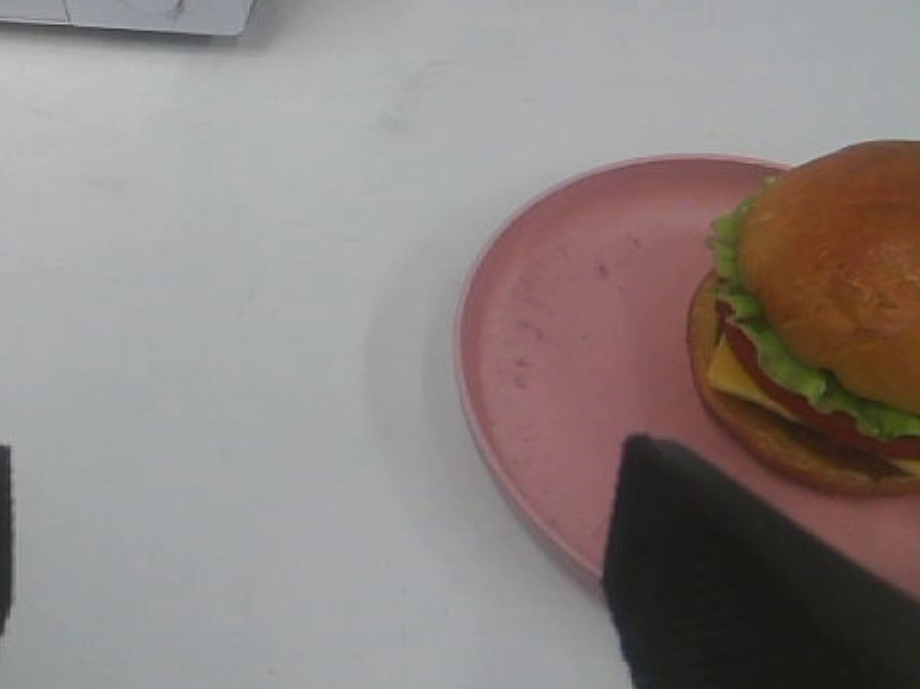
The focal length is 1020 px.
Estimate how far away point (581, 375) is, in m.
0.40
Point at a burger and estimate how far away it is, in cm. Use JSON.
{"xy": [826, 317], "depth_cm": 30.6}
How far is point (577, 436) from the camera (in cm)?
38.2
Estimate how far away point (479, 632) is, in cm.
34.4
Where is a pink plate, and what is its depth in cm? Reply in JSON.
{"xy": [571, 354], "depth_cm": 40.3}
